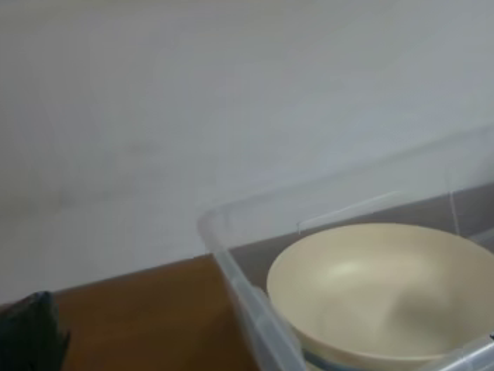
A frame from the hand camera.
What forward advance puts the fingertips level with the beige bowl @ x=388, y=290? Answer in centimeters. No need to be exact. Roughly 27 centimeters.
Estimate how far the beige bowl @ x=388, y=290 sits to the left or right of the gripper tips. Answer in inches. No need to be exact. 4 inches to the right.
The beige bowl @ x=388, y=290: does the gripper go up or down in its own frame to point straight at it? Down.
